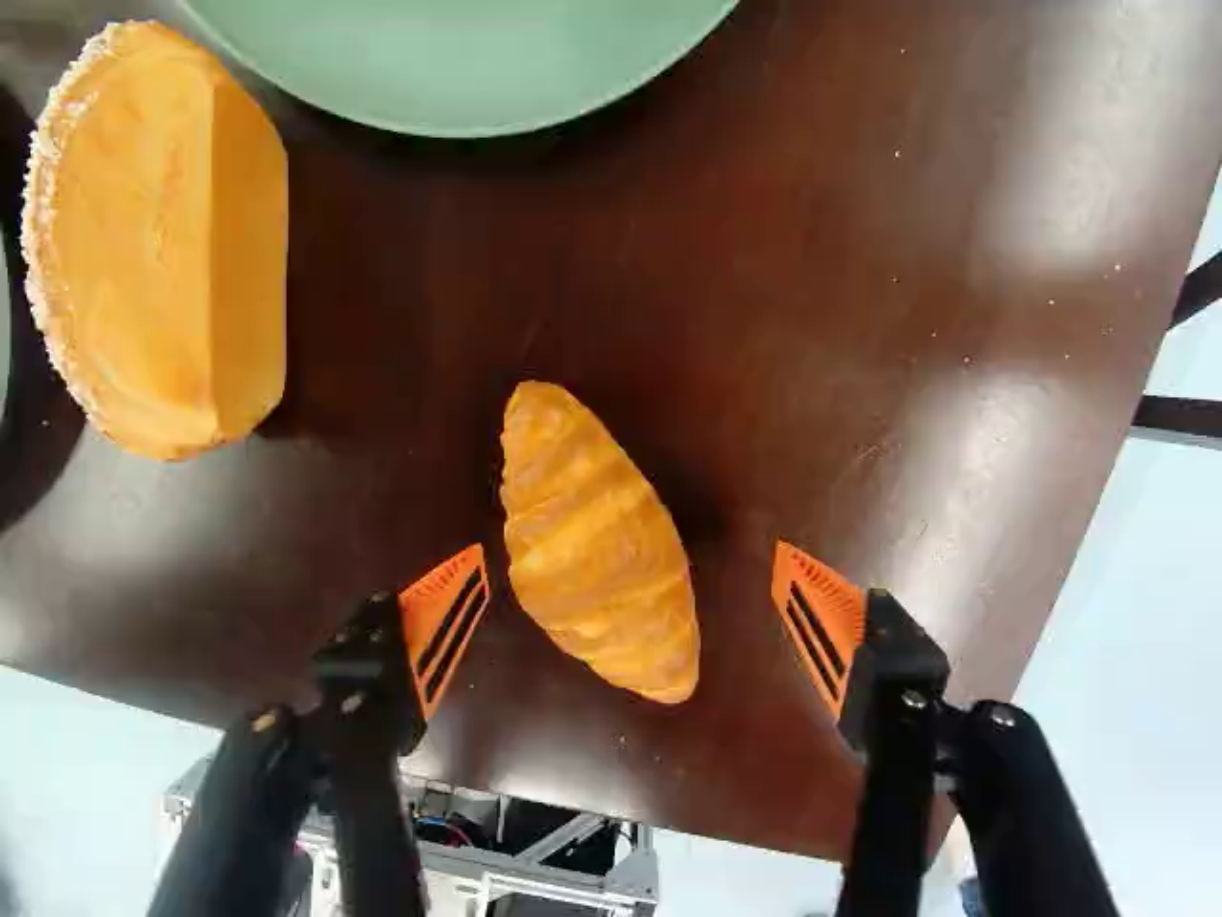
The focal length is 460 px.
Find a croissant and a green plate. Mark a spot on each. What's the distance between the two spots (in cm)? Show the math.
Croissant: pixel (602, 543), depth ≈ 15.9 cm
Green plate: pixel (468, 58), depth ≈ 16.2 cm
Offset across the image ≈ 18.1 cm
Depth offset = 16.2 - 15.9 = 0.3 cm
Straight-line distance = √(offset across the image² + depth offset²) = √(18.1² + 0.3²) = 18.1 cm
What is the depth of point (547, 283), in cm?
18.4
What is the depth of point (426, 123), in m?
0.157
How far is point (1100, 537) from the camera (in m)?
0.948
